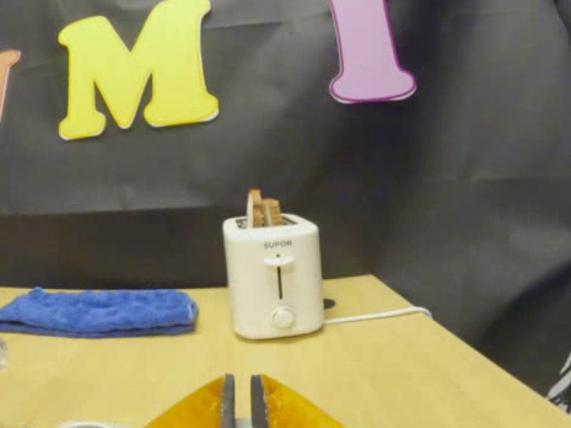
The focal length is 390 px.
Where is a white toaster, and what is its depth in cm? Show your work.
Pixel: (273, 274)
Edges: (227, 279), (320, 272)
Span in pixels = sqrt((320 - 227)^2 + (279 - 272)^2) = 93 px
Actual span ≈ 12.4 cm
Depth = focal length * actual span / span in pixels = 390 * 12.4 / 93 = 52.0 cm
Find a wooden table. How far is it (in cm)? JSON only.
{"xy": [441, 417], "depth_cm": 27.3}
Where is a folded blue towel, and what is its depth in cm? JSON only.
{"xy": [91, 311], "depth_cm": 57.5}
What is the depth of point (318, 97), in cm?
69.5
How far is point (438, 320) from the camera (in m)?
0.690
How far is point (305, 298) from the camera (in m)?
0.506
